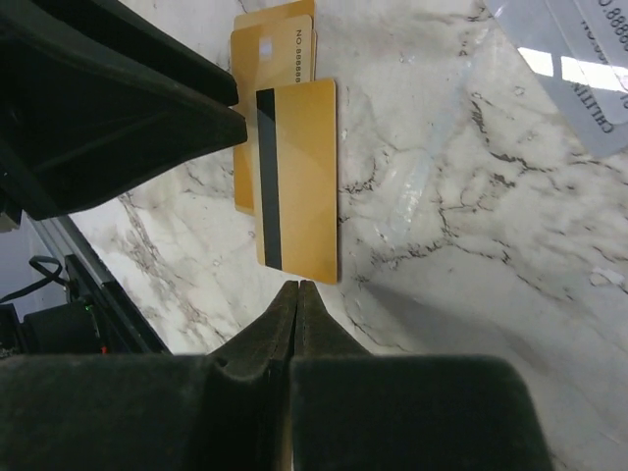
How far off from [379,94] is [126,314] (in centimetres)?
33.4

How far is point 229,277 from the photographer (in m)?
0.231

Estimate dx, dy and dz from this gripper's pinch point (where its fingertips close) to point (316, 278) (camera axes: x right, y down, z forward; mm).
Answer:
(6, -1, 28)

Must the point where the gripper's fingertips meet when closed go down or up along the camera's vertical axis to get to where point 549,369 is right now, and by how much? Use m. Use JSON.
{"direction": "down", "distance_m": 0.021}

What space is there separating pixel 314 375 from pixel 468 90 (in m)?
0.114

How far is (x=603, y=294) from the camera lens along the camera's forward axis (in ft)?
0.342

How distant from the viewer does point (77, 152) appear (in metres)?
0.133

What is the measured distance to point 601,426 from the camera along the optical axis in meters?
0.110

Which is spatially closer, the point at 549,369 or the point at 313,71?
the point at 549,369

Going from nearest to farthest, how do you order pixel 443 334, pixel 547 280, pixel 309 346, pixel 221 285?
pixel 309 346, pixel 547 280, pixel 443 334, pixel 221 285

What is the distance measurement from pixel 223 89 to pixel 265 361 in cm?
13.8

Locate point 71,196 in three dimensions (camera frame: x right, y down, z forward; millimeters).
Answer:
(-91, -15, 142)

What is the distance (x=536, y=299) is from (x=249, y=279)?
14.5cm

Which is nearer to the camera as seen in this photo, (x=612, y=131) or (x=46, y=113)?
(x=612, y=131)

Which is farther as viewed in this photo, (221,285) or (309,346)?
(221,285)

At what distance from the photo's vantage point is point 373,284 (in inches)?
6.22

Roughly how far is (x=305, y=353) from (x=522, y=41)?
0.335ft

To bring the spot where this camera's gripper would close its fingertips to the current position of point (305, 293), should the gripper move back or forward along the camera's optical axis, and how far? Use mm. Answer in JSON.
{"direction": "back", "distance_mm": 26}

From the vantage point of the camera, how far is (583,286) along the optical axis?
0.107m

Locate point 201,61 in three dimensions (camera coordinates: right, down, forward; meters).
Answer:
(-0.049, -0.075, 0.162)

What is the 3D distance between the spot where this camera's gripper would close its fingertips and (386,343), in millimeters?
44

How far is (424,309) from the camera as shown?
0.471 ft

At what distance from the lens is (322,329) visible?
0.093 meters

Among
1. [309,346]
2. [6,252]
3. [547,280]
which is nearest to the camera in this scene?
[309,346]

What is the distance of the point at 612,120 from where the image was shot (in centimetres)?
9.5

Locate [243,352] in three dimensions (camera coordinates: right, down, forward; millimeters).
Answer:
(-15, 24, 80)

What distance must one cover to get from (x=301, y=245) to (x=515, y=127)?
0.332 ft
